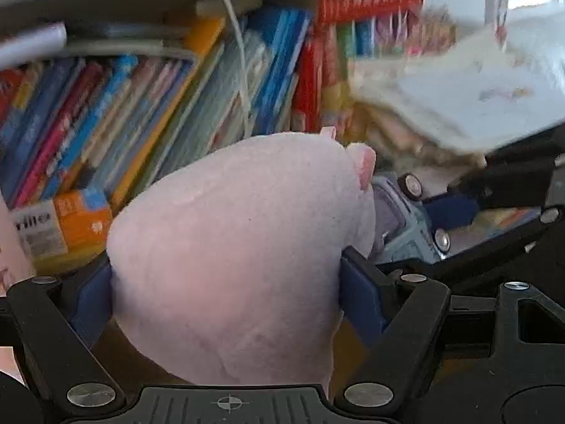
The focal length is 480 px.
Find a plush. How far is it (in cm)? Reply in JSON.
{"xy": [224, 258], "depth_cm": 11.7}
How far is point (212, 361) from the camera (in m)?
0.116
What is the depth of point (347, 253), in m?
0.131
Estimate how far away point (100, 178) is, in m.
0.538
